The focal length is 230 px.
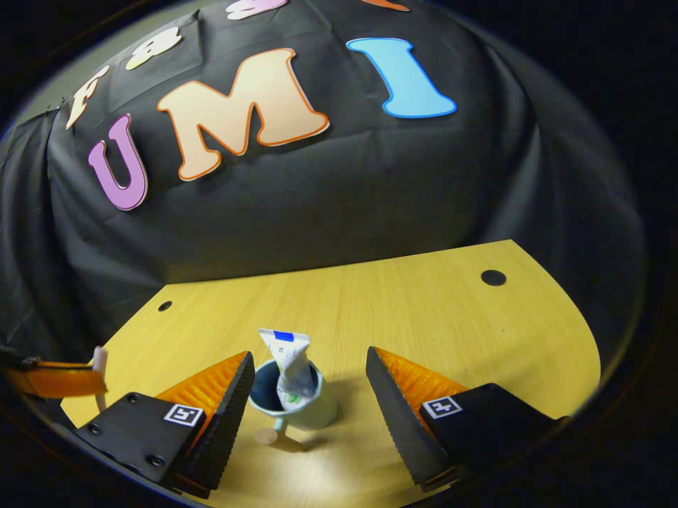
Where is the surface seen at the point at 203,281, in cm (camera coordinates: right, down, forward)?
(-42.3, 9.7, 61.7)

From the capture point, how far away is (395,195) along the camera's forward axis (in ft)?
1.49

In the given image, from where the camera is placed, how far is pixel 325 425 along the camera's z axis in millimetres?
192

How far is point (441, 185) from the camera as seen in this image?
1.443 feet

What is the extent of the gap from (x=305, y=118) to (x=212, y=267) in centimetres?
50.4

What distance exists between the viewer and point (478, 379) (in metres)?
0.20

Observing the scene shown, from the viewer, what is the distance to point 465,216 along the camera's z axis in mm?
476

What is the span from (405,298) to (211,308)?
443 millimetres

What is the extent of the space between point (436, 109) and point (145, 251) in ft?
2.98

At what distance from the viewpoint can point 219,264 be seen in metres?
0.57

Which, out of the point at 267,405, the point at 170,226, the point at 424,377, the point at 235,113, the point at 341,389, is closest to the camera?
the point at 424,377

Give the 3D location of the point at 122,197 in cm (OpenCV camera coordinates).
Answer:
(-60.9, -19.5, 40.4)

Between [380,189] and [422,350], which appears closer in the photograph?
[422,350]

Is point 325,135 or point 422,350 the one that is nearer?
point 422,350

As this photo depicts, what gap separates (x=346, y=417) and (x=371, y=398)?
4.1cm

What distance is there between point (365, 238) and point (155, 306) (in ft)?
2.21

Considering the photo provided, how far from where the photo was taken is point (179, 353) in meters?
0.33

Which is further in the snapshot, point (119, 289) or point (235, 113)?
point (119, 289)

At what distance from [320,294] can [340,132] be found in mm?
376

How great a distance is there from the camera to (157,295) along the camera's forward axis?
0.59 metres

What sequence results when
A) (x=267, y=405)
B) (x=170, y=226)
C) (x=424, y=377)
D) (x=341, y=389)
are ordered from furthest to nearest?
(x=170, y=226), (x=341, y=389), (x=267, y=405), (x=424, y=377)

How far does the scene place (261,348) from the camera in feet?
1.10

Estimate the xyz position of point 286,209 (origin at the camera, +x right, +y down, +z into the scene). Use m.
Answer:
(-0.113, -0.112, 0.478)
